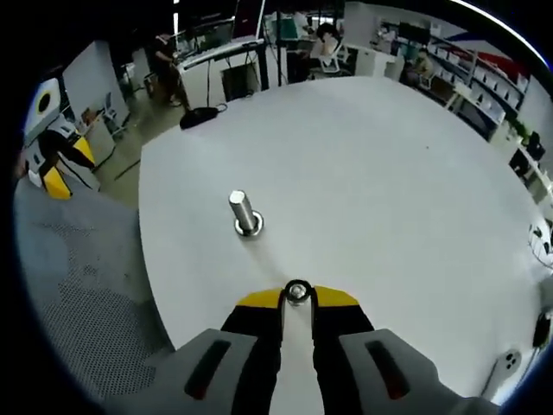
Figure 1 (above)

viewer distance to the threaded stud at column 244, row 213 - 18.4cm
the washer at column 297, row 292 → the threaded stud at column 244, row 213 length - 9.9cm
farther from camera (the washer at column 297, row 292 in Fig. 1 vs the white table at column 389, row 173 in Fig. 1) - the white table
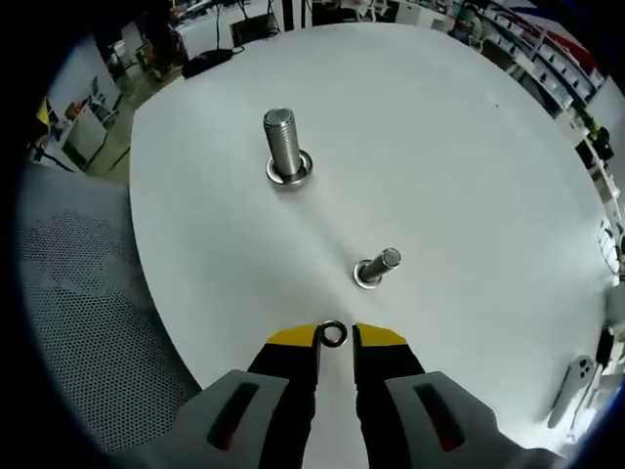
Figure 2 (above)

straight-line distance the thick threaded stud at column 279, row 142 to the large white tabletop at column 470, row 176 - 19.3cm
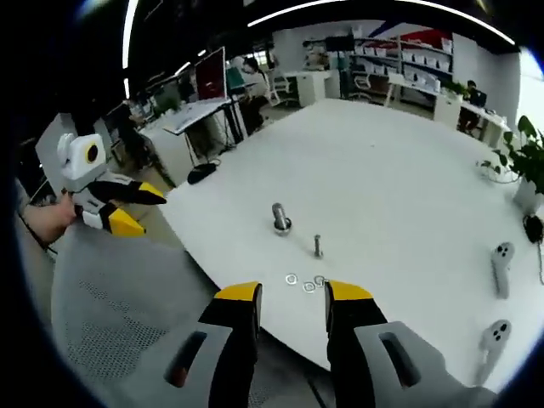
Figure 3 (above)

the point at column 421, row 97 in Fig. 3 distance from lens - 293.5cm
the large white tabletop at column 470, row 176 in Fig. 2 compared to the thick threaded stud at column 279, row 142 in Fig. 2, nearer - the thick threaded stud
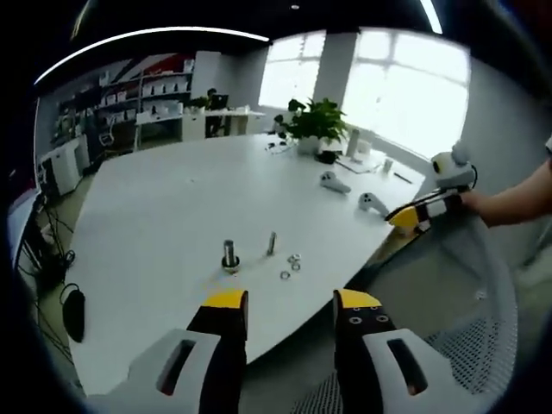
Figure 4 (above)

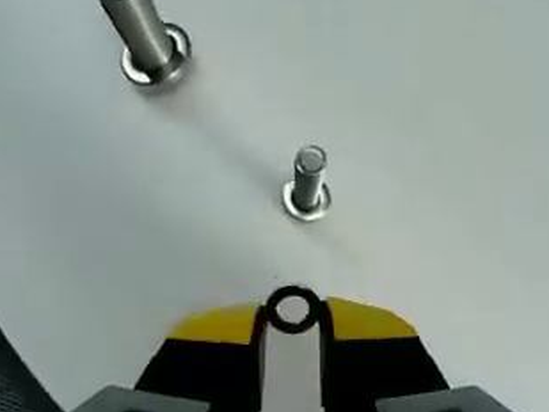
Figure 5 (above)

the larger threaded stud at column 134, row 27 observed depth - 13.5cm
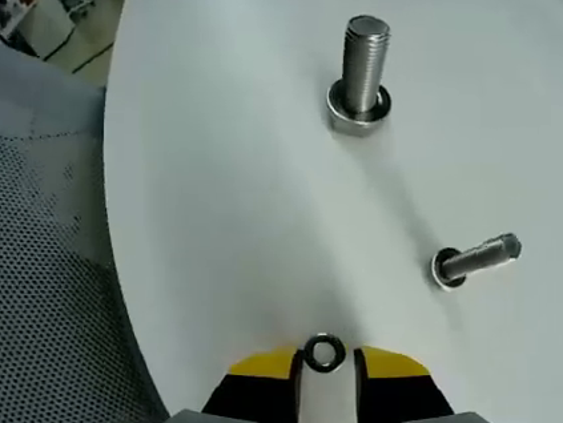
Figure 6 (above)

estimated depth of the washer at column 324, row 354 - 11.8cm
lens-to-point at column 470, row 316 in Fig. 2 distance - 13.2cm
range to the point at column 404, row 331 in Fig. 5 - 8.9cm
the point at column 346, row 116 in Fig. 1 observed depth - 39.7cm
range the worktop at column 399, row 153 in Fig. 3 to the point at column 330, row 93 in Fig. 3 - 353.0cm
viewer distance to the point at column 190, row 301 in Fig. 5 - 16.1cm
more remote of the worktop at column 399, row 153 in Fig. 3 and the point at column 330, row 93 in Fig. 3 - the point at column 330, row 93 in Fig. 3
